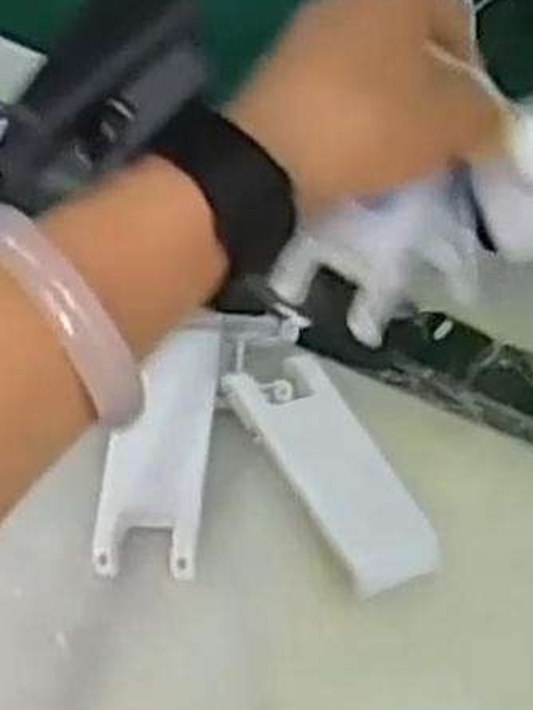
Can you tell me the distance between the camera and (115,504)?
0.460m

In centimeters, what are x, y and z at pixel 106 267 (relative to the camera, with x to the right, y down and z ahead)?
(-4.5, -2.4, 35.3)

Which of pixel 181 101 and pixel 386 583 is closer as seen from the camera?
pixel 181 101

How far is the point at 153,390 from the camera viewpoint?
1.600 feet

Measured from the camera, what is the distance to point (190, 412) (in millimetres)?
480

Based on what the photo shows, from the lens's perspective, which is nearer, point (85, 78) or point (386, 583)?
point (85, 78)

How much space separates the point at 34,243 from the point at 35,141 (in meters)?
0.027

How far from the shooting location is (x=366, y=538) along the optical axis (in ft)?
1.492

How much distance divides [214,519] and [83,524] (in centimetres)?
4.9

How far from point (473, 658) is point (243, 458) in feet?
0.371

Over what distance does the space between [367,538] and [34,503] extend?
0.126 meters

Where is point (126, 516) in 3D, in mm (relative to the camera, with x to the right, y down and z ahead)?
(-51, 59, 455)

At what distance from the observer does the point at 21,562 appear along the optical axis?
457 mm

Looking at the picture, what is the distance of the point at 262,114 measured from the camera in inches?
14.89

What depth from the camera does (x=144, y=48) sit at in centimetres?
35.0

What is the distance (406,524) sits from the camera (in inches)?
18.19

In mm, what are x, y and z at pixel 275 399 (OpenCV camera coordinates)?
(3, 18, 488)

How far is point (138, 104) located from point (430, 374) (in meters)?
0.211

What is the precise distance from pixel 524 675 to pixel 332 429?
0.115m

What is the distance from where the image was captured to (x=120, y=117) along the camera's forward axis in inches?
13.84

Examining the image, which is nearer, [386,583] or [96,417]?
[96,417]
